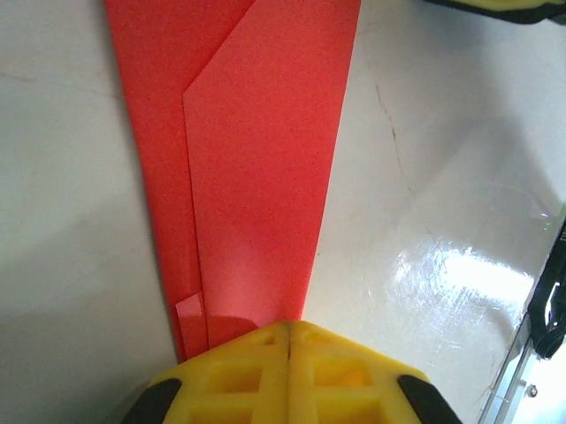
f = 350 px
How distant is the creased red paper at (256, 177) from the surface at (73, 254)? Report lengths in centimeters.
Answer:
Straight line: 4.1 centimeters.
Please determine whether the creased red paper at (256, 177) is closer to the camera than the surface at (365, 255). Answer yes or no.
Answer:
Yes.
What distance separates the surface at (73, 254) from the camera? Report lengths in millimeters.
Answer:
Estimated at 61 millimeters.
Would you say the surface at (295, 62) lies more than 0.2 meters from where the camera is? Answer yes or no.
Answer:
No.
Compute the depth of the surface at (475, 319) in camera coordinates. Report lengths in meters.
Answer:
That's 0.191 meters.
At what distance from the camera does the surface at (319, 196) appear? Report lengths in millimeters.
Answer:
Its depth is about 98 millimeters.
